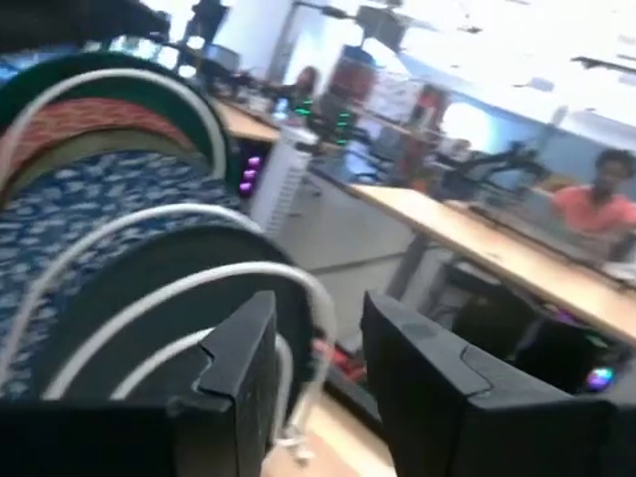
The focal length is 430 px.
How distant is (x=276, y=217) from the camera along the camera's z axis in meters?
2.033

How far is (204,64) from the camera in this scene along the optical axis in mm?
3955

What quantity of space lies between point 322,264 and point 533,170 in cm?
152.1

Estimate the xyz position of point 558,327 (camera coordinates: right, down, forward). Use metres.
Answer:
(1.194, 0.446, 2.212)

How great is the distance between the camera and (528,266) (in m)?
1.765

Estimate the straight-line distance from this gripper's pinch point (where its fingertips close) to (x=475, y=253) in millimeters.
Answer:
1653

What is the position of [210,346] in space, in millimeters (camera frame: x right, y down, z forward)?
(-19, 19, 73)

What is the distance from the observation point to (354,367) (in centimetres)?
135.2

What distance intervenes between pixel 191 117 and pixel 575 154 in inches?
115.67

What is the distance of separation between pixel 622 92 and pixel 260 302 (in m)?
3.369

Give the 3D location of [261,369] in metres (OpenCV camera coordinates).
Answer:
(-0.011, 0.025, 0.082)

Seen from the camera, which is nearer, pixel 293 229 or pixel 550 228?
pixel 550 228

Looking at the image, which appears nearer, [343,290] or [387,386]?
[387,386]

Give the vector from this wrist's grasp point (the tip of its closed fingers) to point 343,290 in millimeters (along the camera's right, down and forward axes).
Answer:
(163, 333, 2797)

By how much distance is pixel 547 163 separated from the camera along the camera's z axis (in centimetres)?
280.0

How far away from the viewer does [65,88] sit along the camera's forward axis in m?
0.340

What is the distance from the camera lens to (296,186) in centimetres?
199.6

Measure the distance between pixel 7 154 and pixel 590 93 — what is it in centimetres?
328.8

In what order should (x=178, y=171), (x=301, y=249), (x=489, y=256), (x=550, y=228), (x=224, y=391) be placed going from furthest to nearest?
(x=301, y=249), (x=550, y=228), (x=489, y=256), (x=178, y=171), (x=224, y=391)

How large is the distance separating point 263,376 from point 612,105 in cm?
337.1

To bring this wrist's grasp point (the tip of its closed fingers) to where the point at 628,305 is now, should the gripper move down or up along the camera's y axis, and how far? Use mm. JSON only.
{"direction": "down", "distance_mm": 251}

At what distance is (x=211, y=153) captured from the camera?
0.417 m

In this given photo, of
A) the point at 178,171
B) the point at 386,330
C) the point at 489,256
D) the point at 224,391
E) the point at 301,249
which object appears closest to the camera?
the point at 224,391

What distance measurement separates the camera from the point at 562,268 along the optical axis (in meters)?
1.997

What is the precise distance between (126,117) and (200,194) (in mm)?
126

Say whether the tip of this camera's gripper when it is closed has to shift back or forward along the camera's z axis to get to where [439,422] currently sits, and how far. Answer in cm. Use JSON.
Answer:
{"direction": "back", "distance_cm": 4.4}

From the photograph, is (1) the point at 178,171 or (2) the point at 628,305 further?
(2) the point at 628,305
